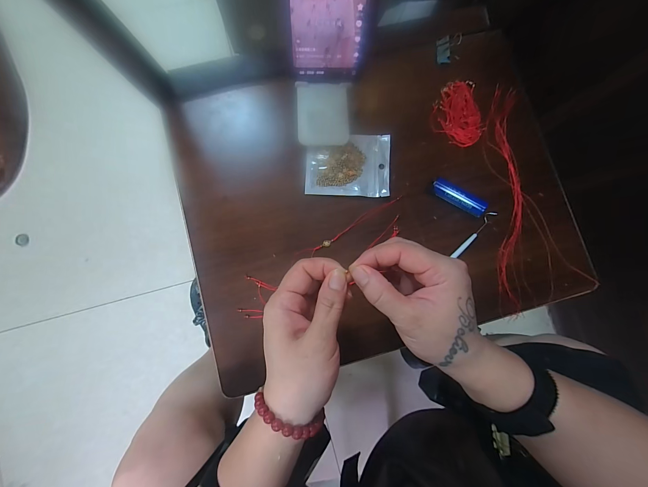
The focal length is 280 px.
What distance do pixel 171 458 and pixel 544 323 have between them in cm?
85.8

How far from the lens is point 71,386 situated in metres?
0.709

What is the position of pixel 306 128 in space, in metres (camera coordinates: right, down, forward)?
(-0.023, -0.149, 0.365)

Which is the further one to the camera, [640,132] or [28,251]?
[28,251]

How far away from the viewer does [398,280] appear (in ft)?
0.866

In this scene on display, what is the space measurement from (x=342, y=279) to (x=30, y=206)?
0.954 m

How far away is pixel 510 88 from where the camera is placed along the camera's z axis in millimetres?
383

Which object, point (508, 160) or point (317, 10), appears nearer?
point (317, 10)

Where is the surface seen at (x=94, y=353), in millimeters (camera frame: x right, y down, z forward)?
(-585, 280, 716)

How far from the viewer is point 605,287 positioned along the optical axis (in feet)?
1.830

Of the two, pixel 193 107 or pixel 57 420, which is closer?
pixel 193 107

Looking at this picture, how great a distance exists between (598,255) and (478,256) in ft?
1.388

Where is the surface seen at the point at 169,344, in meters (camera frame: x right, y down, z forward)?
(-0.399, 0.260, 0.724)

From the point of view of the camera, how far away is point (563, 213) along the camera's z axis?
1.189 ft

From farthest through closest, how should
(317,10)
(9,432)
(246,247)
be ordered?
(9,432), (246,247), (317,10)

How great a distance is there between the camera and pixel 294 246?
351mm

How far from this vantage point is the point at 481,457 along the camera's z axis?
337 mm

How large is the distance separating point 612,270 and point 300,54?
68.3 centimetres

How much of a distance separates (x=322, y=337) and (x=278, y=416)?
6.6 cm

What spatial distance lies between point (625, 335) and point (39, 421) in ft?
4.306

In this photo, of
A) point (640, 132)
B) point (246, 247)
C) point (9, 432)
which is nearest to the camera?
point (246, 247)

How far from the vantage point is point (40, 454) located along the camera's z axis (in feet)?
2.244

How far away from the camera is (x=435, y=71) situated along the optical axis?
1.294ft
